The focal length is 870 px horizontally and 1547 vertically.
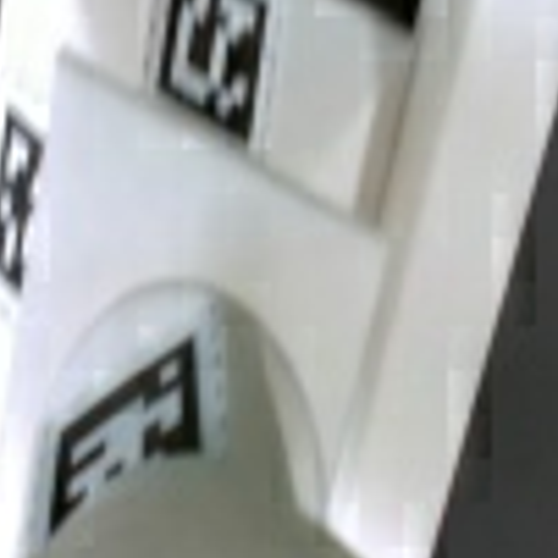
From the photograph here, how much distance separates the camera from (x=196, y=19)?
0.603 feet

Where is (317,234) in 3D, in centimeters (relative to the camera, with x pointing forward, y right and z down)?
(14.2, 0.6, -0.4)

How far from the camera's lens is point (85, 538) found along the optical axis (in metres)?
0.072

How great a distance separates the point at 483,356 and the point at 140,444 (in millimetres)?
101

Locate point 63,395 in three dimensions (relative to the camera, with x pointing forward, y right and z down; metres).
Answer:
(0.117, -0.030, 0.009)

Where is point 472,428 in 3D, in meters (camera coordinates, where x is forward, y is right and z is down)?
(0.221, 0.048, 0.021)

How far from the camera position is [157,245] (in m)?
0.139

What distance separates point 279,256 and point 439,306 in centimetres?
5.1

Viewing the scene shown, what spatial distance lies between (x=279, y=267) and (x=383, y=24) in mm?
64

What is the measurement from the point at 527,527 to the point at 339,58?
3.49 inches

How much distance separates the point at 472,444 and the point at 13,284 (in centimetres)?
11.4

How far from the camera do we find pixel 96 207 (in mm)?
136

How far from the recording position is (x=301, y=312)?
0.472 feet

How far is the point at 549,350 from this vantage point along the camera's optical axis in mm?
221

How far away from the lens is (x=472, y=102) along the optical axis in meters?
0.175

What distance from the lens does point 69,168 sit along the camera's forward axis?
135mm

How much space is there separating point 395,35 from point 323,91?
18 mm

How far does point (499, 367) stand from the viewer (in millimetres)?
220
